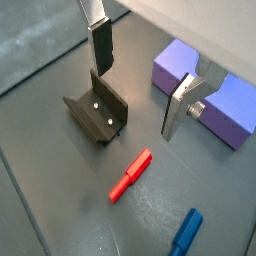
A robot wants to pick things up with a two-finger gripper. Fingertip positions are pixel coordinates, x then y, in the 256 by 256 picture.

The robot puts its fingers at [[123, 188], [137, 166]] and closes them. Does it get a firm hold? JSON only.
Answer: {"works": false, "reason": "too_narrow"}

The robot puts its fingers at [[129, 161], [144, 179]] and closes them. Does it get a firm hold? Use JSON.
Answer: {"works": true}

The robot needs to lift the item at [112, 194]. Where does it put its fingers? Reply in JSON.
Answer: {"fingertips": [[123, 167], [138, 187]]}

